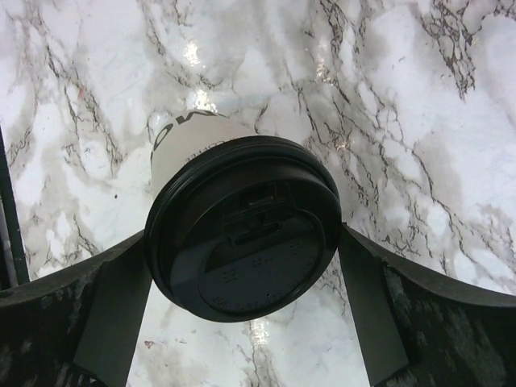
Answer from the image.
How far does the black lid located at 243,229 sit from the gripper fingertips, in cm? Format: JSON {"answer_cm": 3.0}
